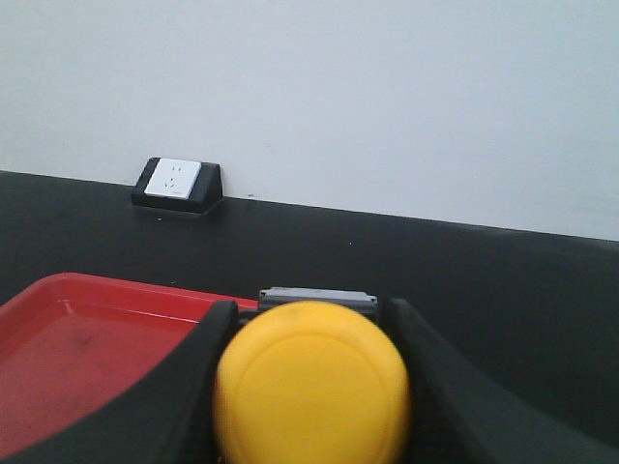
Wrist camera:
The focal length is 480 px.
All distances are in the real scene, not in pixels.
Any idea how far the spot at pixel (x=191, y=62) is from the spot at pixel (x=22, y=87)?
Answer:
That's roughly 38.6 cm.
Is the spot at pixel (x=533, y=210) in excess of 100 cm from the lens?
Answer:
no
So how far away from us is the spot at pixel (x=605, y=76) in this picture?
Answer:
It's 70.4 cm away.
